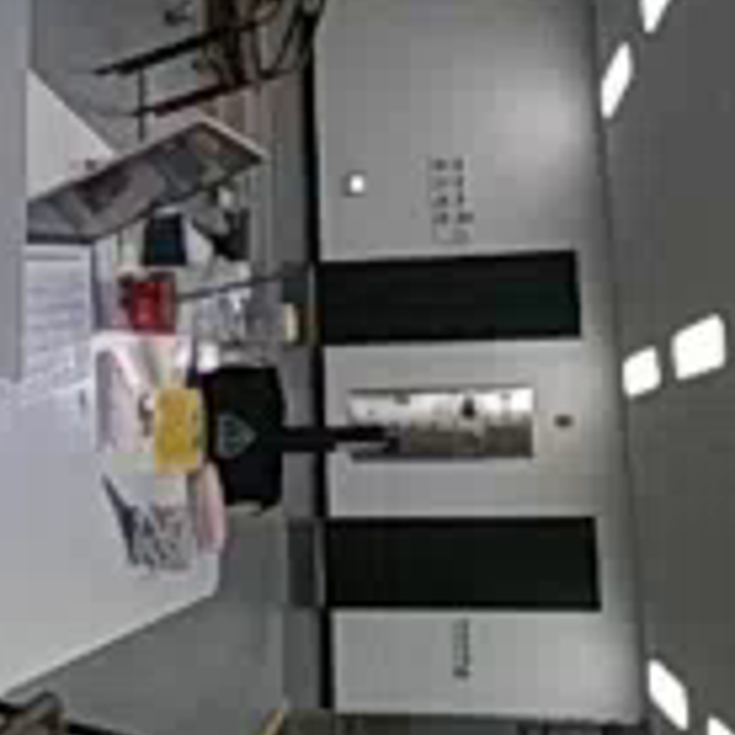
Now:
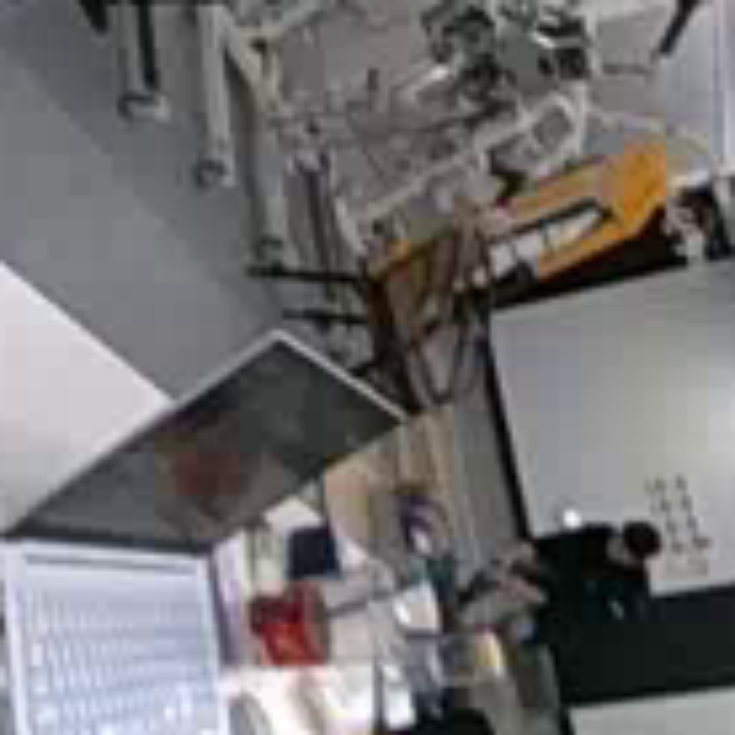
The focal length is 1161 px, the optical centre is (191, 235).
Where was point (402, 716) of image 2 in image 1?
[209, 362]
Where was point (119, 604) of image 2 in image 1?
[32, 287]
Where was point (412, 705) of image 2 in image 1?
[217, 353]
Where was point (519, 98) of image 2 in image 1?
out of view
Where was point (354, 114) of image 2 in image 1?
out of view
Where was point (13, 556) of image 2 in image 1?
out of view
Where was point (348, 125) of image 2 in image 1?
out of view
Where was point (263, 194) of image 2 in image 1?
out of view
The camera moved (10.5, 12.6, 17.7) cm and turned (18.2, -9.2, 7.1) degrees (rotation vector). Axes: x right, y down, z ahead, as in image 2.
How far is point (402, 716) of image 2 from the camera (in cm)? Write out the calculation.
Match in image 1: (209, 362)
Lens distortion: small
With the camera's turn undone = (209, 362) rotated by (-18.2, 9.2, -7.1) degrees = (451, 752)
Shift in x = 451 - 402 = 49 px
Pixels from centre = 451 - 191 = 260 px
Depth = (focal length · move right - pixels from centre · move ahead) / shift = (1161 · 10.5 - 260 · 17.7) / 49 = (12190.5 - 4602) / 49 = 7588.5 / 49 = 154.9 cm
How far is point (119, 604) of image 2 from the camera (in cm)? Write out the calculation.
Match in image 1: (32, 287)
Lens distortion: small
With the camera's turn undone = (32, 287) rotated by (-18.2, 9.2, -7.1) degrees = (248, 682)
Shift in x = 248 - 119 = 129 px
Pixels from centre = 248 - 191 = 57 px
Depth = (focal length · move right - pixels from centre · move ahead) / shift = (1161 · 10.5 - 57 · 17.7) / 129 = (12190.5 - 1008.9) / 129 = 11181.6 / 129 = 86.7 cm
